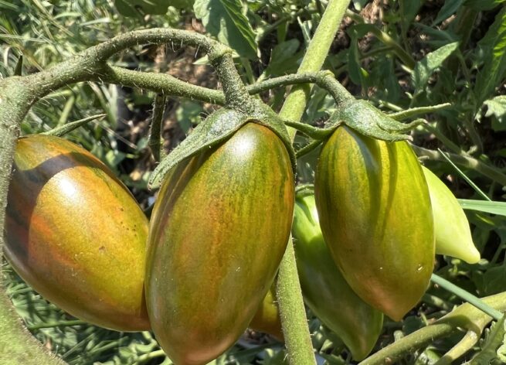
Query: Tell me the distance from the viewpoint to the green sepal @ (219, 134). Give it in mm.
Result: 224 mm
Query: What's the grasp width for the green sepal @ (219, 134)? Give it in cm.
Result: 0.7 cm
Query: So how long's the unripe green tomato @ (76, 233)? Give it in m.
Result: 0.054 m
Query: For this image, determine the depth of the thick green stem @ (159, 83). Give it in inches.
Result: 9.8 in
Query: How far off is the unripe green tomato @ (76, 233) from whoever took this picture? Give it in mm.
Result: 238 mm
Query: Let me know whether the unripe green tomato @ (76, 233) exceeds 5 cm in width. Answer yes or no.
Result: no
